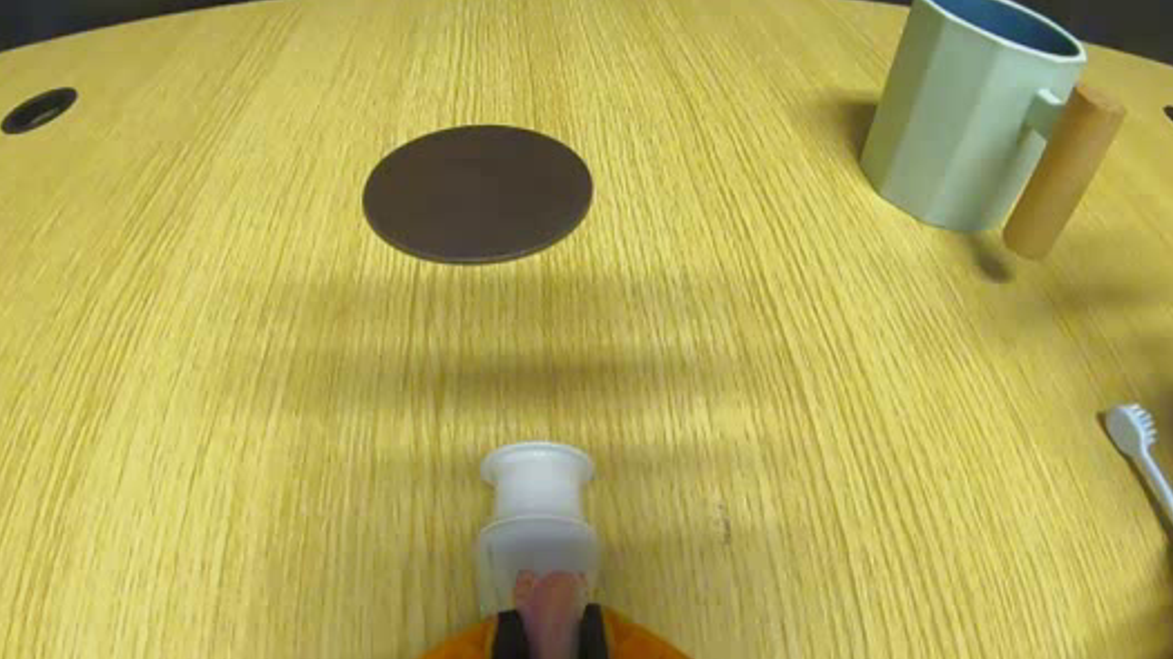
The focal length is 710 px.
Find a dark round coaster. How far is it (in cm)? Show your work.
Pixel: (477, 193)
Edge pixels: (363, 194), (590, 194)
Apparent size = 590 - 363 = 227 px
Real size ≈ 10.1 cm
Depth = focal length * real size / apparent size = 710 * 10.1 / 227 = 31.6 cm
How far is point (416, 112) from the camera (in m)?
0.345
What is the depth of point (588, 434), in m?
0.230
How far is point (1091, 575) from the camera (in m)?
0.194
